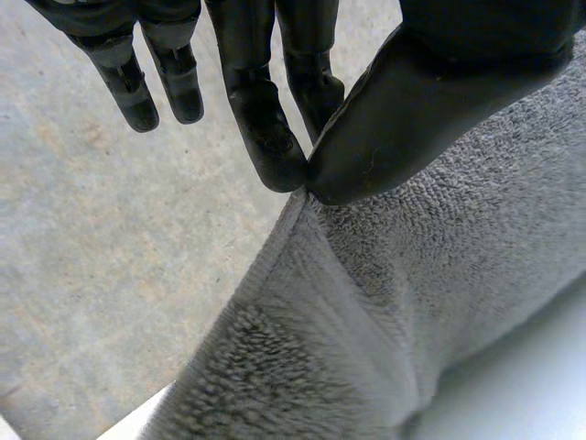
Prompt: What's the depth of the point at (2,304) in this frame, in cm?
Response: 52.2 centimetres

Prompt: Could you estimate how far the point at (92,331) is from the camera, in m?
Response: 0.563 metres

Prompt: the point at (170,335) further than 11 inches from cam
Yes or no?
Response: Yes

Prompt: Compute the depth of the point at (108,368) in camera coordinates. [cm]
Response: 57.0 centimetres

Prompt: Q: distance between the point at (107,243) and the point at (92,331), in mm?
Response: 140 millimetres

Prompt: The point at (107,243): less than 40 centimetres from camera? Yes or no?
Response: No

